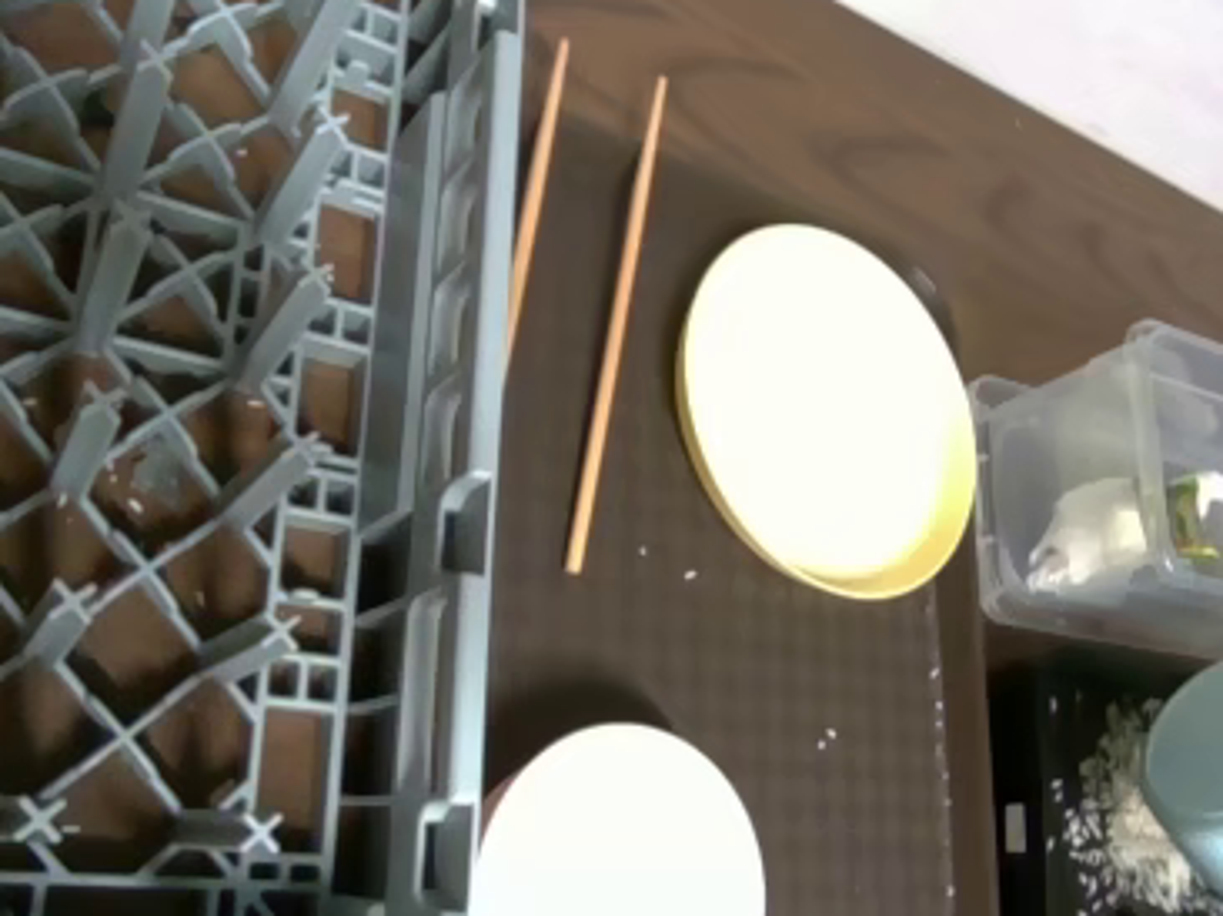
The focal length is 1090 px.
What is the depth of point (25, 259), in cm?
35.2
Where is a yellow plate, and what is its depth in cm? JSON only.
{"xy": [820, 392], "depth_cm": 53.3}
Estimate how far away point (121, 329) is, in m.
0.365
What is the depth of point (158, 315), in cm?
37.1
